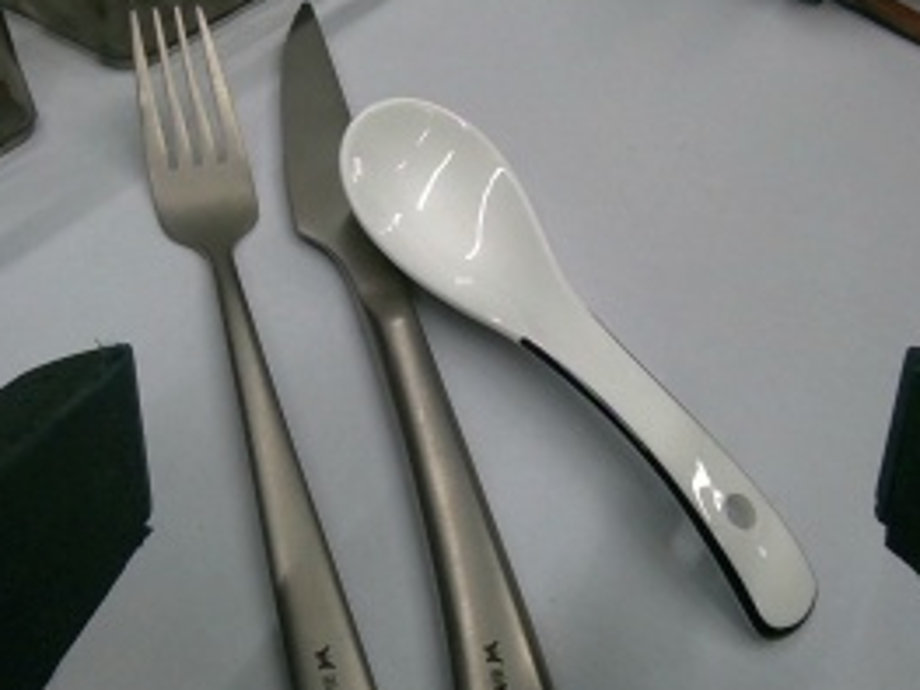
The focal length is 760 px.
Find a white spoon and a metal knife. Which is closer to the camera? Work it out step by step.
White spoon: at (442, 208), depth ≈ 16.9 cm
Metal knife: at (501, 688), depth ≈ 11.7 cm
Compare the depths: 11.7 < 16.9
Answer: metal knife
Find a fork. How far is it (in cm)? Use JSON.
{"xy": [204, 197], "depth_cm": 18.0}
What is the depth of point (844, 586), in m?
0.140
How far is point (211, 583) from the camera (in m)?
0.127
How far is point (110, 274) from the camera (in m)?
0.167
